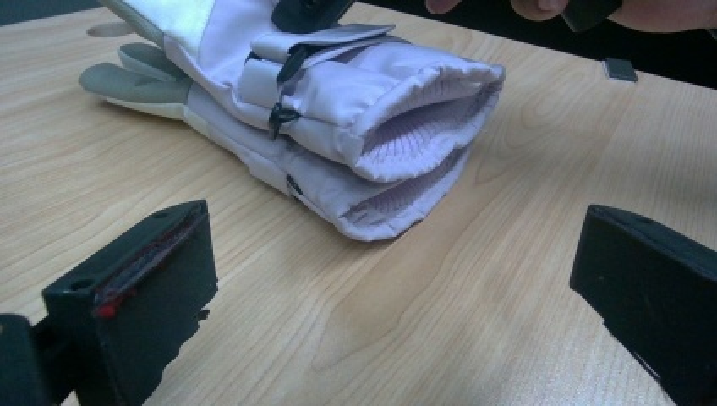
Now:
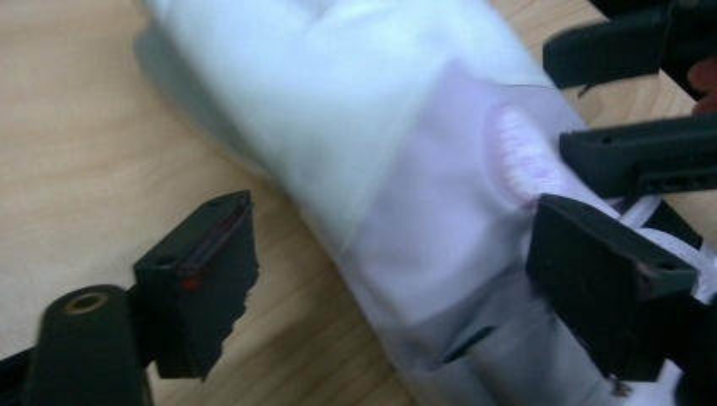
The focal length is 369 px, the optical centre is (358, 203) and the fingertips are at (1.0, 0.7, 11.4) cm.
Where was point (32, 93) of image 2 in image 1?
[23, 132]
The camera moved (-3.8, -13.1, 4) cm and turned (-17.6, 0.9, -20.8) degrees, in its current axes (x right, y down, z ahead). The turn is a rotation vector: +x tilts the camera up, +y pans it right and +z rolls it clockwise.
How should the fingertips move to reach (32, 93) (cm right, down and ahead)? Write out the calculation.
In image 1: (23, 132)
Lens distortion: small
Corrected for the turn = (23, 132) rotated by (17.6, -0.9, 20.8) degrees = (30, -144)
Disparity in y = -144 − 93 = -237 px
Pixels from centre = -144 − 203 = -347 px
Depth = (focal length × move down − pixels from centre × move ahead) / disparity = (369 × (-13.1) − (-347) × 4) / (-237) = (-4833.9 − (-1388)) / (-237) = -3445.9 / (-237) = 14.5 cm
Right of the camera ≈ -13.0 cm
Down from the camera ≈ -4.4 cm
From the fingertips = (right, down, depth) − fingertips = (-13.0, -4.4, 14.5) − (1.0, 0.7, 11.4) = (-14.0, -5.1, 3.1) cm
Between the fingers? no
